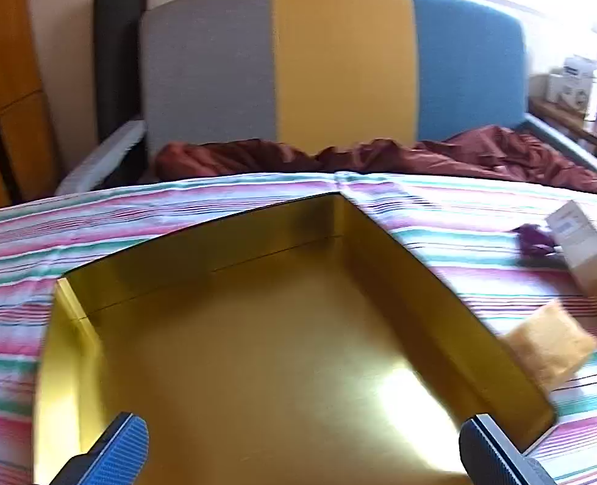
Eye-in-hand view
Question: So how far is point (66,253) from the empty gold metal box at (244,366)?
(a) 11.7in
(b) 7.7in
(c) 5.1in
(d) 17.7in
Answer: (a)

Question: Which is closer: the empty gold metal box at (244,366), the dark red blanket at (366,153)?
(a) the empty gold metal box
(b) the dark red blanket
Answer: (a)

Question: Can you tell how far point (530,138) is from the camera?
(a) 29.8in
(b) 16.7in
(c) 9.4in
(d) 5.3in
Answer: (a)

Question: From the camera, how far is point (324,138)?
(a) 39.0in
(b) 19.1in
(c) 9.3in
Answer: (a)

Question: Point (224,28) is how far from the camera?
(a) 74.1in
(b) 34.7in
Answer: (b)

